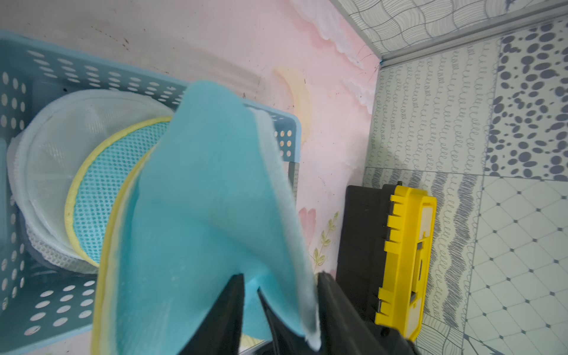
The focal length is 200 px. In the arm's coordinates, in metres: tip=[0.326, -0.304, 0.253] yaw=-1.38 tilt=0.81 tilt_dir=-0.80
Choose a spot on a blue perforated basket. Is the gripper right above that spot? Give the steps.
Blue perforated basket: at (46, 298)
Going straight down, the gripper lands at: (280, 285)
Error right in the picture ~ -0.106 m
Error up in the picture ~ -0.063 m
Picture right, in the arm's axes = (cos(yaw), sin(yaw)) = (cos(-1.38), sin(-1.38)) = (0.190, -0.982)
Picture up, in the arm's axes = (-sin(yaw), cos(yaw)) = (0.982, 0.190)
Move = error right * picture right + error up * picture up = -0.106 * (0.190, -0.982) + (-0.063) * (0.982, 0.190) = (-0.082, 0.092) m
Goal = tip + move = (0.326, -0.304) + (-0.082, 0.092) = (0.244, -0.212) m
Distance to move = sqrt((-0.082)**2 + 0.092**2) = 0.123 m
Lined up (within 0.02 m)? 0.123 >= 0.02, so no
